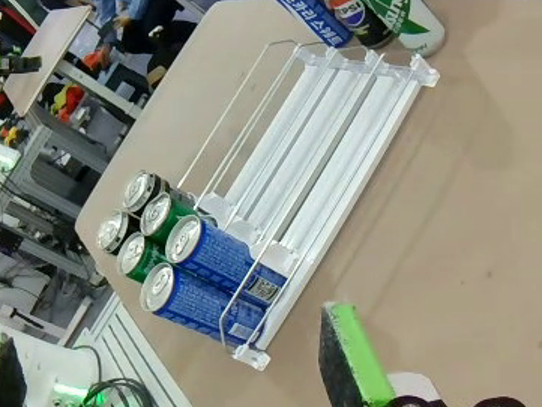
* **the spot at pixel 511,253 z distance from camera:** 44 cm
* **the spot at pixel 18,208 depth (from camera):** 290 cm
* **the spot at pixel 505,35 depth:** 54 cm
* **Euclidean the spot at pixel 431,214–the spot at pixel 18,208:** 287 cm
